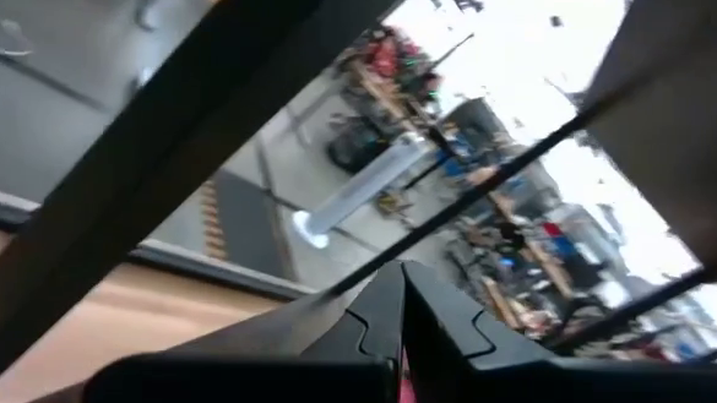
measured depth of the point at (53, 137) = 149.1 cm.
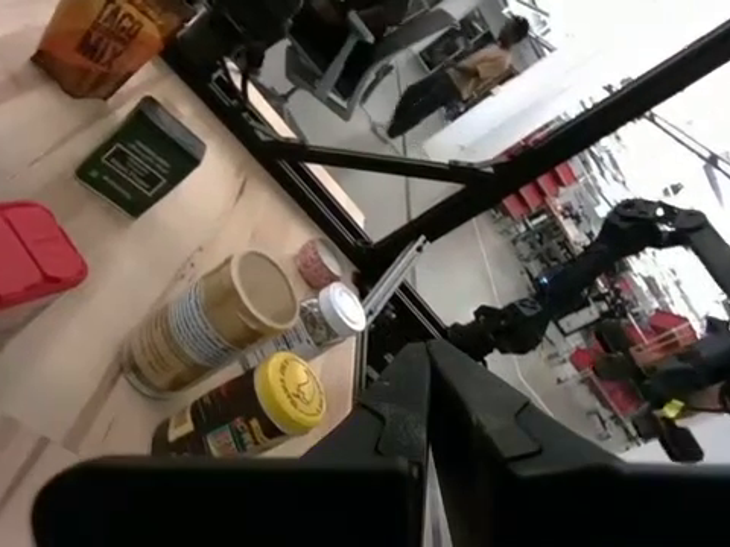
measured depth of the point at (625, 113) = 58.5 cm.
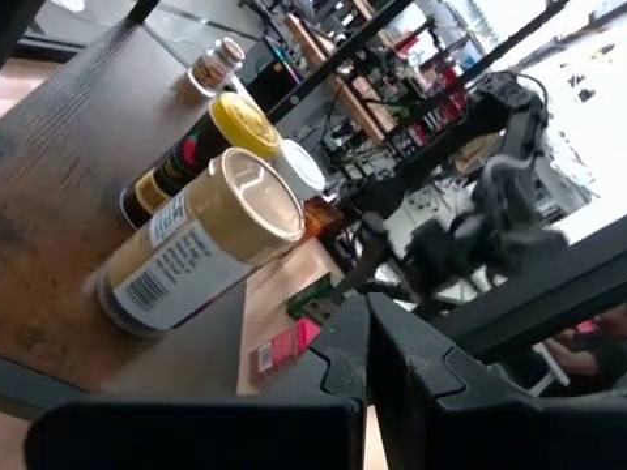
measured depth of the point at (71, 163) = 28.8 cm.
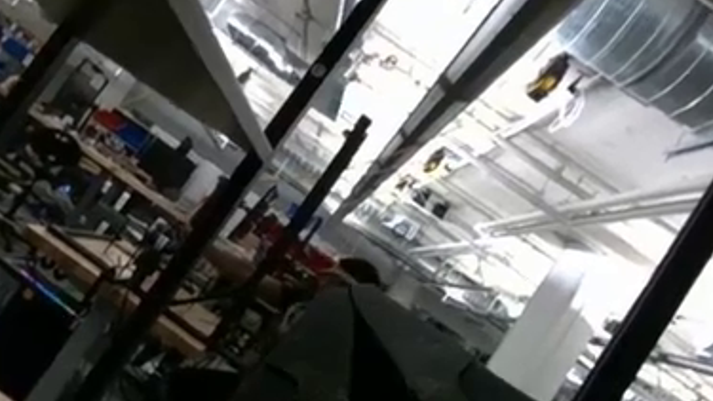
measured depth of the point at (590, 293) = 382.2 cm.
